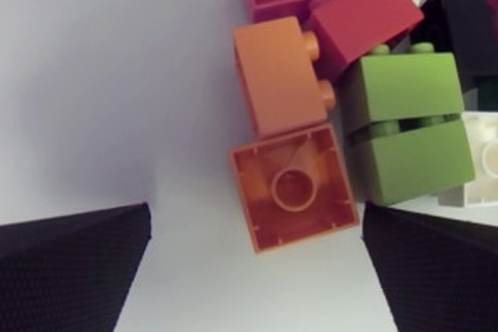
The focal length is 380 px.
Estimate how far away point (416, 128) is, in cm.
10.7
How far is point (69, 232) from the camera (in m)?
0.06
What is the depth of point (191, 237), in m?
0.12
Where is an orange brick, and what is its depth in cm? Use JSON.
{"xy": [294, 188], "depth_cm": 11.1}
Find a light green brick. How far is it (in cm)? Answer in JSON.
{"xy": [416, 161], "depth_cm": 10.1}
